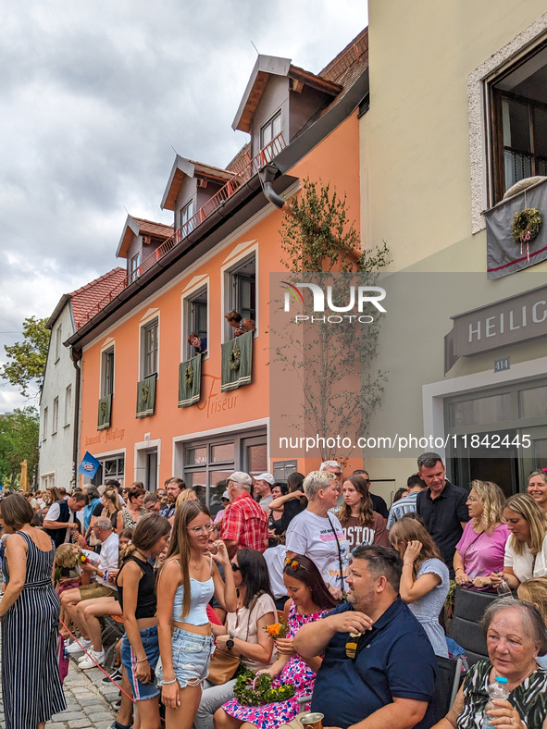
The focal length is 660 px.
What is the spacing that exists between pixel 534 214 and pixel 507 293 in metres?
0.83

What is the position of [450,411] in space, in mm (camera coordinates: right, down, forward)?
(2068, 547, 7758)

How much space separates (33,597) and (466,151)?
250 inches

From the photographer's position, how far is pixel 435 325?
787 centimetres

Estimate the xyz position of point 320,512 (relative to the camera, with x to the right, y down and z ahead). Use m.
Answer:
(0.35, 1.11, 4.96)

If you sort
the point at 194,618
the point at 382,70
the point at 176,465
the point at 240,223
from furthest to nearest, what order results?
the point at 176,465, the point at 240,223, the point at 382,70, the point at 194,618

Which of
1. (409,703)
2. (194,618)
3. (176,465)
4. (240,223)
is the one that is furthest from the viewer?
(176,465)

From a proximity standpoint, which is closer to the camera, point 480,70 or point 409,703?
point 409,703

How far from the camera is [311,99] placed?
35.9ft

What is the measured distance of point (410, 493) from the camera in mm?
6117

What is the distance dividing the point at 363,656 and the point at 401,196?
6.81 meters

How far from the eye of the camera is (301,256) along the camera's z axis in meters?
9.12

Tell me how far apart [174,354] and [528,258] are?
8.55 meters

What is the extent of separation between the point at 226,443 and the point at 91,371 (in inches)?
376

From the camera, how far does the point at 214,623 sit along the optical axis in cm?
489

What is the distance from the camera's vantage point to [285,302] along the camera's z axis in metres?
9.62

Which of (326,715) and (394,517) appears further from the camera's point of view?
(394,517)

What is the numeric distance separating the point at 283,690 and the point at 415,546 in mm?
1146

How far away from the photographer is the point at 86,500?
33.4ft

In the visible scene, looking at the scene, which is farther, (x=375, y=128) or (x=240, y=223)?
(x=240, y=223)

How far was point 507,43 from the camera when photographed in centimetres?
711

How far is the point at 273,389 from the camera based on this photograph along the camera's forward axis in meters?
9.84

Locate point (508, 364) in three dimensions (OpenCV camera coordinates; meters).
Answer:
(2.38, 0.00, 6.72)
